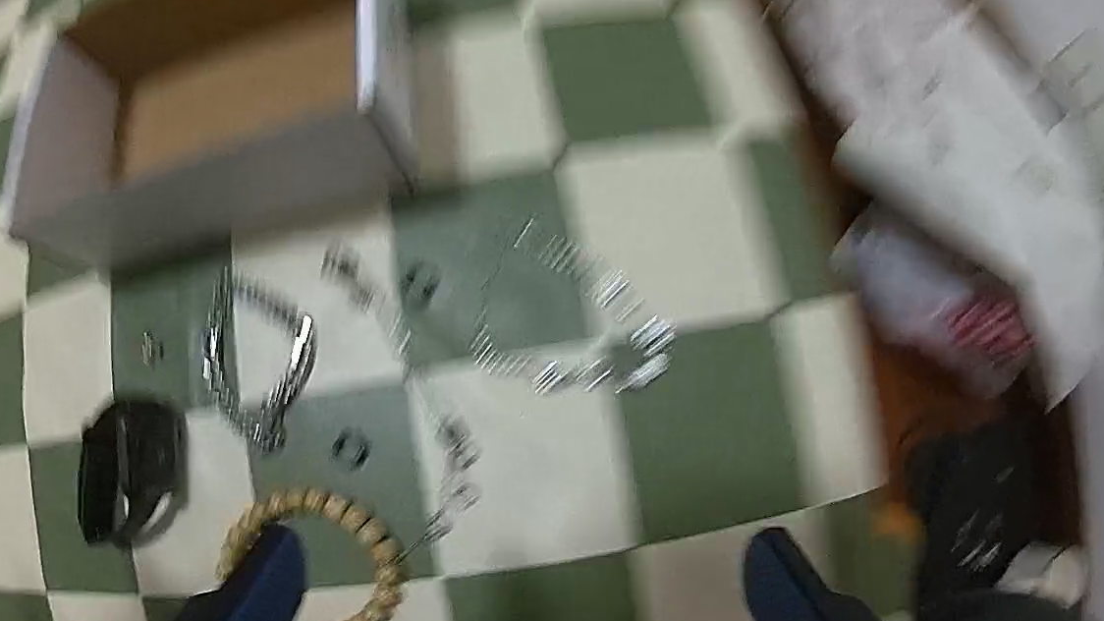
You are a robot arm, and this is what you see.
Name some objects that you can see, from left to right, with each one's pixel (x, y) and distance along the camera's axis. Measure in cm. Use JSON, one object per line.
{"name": "black watch", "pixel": [132, 463], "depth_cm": 21.0}
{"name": "silver chain bracelet", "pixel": [261, 425], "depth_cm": 23.6}
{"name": "silver necklace", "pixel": [341, 265], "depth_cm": 24.2}
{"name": "silver necklace", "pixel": [633, 357], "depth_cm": 22.9}
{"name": "white plastic bag", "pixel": [911, 293], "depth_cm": 55.6}

